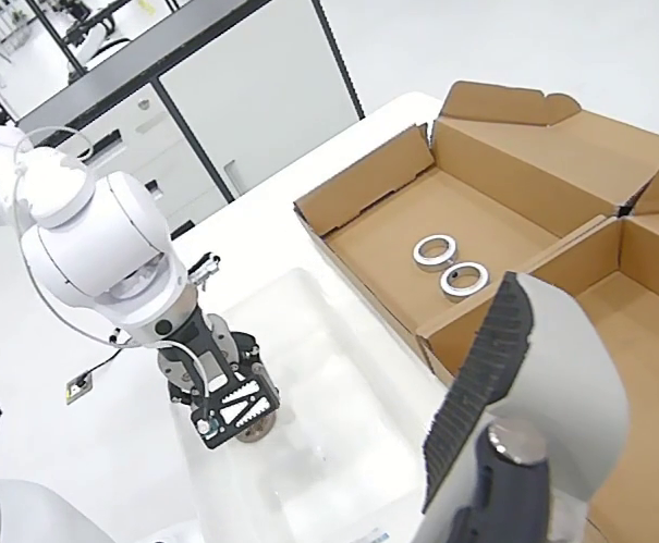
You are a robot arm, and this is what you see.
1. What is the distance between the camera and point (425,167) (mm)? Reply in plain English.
From where the picture was taken, point (425,167) is about 786 mm away.
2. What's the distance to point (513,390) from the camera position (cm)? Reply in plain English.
The distance from the camera to point (513,390) is 8.6 cm.
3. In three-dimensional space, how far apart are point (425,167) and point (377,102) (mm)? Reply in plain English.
The vector from point (425,167) to point (377,102) has a length of 1892 mm.
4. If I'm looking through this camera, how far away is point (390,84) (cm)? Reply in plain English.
Point (390,84) sits 264.8 cm from the camera.
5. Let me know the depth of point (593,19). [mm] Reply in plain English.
Along the camera's viewing axis, point (593,19) is 2349 mm out.
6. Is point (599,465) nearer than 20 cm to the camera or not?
Yep
